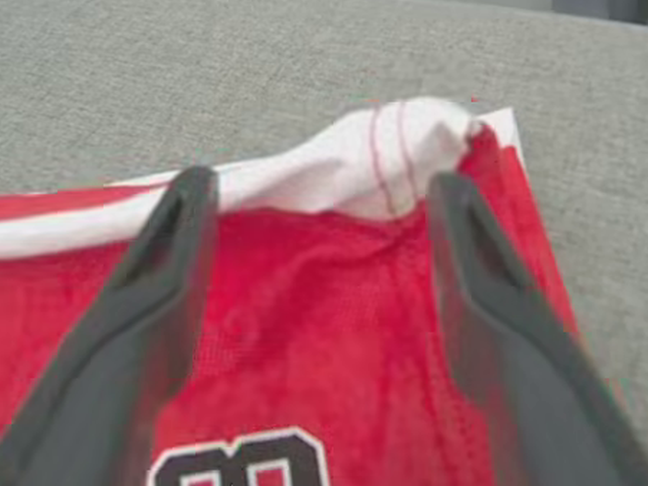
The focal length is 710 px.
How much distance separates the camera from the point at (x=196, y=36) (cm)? 23.6
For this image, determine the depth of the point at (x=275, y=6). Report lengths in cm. 23.8
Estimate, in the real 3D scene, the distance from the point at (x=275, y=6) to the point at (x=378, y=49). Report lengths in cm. 4.7
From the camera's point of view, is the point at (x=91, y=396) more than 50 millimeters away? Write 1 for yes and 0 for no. 1
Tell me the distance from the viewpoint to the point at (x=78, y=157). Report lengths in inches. 8.3
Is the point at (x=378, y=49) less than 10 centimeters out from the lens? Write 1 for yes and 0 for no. 0
